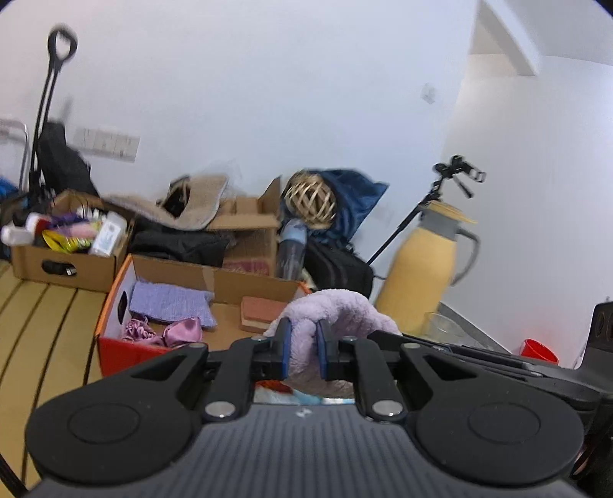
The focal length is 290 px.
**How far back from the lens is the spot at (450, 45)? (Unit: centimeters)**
111 cm

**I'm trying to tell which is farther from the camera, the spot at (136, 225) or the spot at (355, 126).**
The spot at (355, 126)

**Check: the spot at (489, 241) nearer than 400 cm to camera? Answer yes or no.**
Yes

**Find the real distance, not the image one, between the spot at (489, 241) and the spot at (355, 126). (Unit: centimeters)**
153 cm

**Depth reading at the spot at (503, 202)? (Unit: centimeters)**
182 cm

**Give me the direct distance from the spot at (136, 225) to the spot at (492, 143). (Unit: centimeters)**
255 cm

